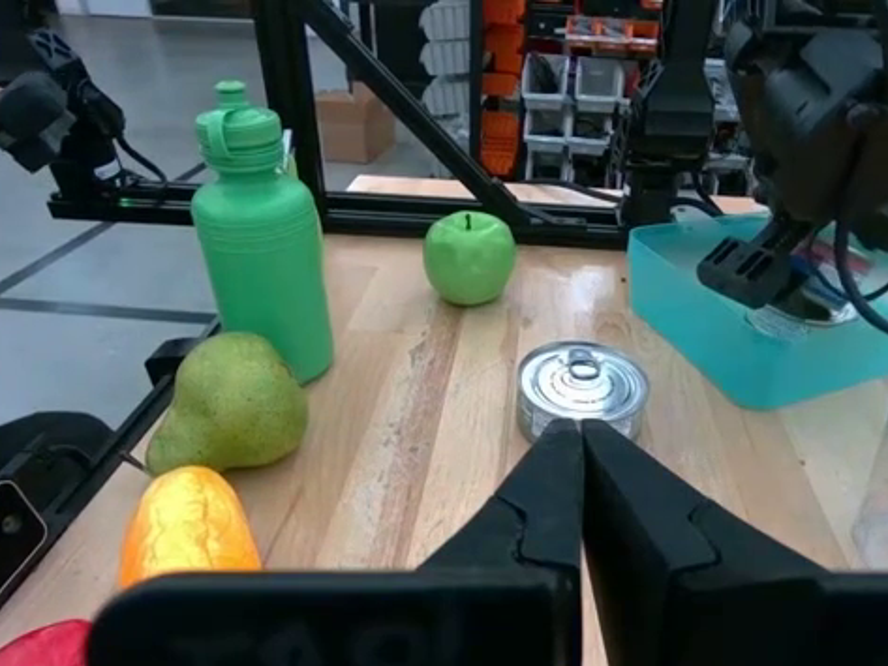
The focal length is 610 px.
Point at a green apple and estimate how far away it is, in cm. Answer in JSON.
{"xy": [468, 241], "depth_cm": 49.7}
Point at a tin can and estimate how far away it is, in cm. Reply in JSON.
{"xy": [581, 383], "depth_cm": 39.3}
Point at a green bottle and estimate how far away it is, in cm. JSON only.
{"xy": [252, 207], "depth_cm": 36.1}
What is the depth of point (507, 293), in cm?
55.6
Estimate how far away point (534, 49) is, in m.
2.24
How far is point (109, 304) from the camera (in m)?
2.10
